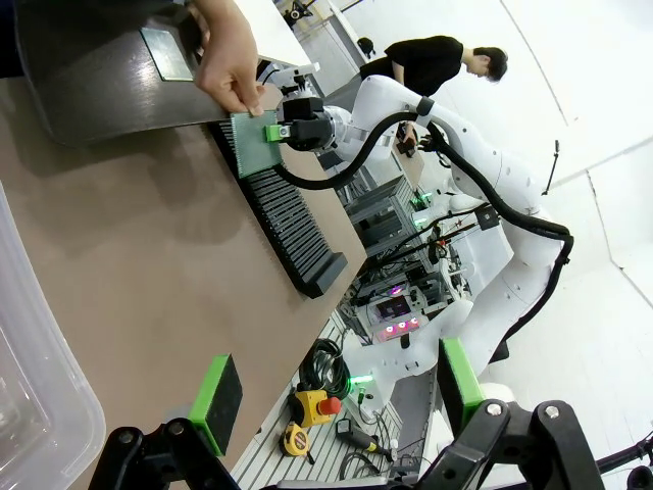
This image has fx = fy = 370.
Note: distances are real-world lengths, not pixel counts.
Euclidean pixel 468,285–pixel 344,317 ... 101 cm.
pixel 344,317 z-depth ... 283 cm.
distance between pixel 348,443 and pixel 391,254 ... 192 cm.
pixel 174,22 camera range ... 62 cm.
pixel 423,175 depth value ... 319 cm.
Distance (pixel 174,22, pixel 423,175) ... 284 cm.
